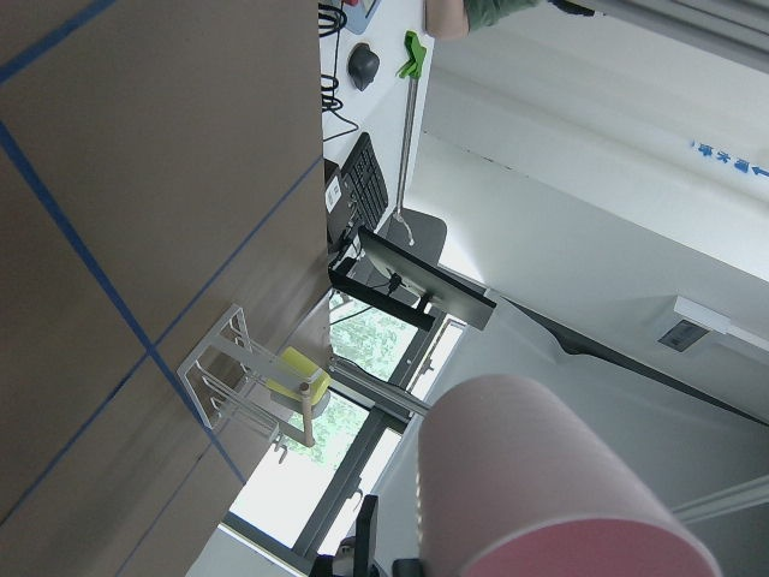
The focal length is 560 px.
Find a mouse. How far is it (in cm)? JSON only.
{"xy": [364, 63], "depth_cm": 105.6}
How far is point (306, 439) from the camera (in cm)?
93.1
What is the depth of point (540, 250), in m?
2.705
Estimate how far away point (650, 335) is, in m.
2.747
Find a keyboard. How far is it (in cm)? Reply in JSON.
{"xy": [362, 173], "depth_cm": 135.5}
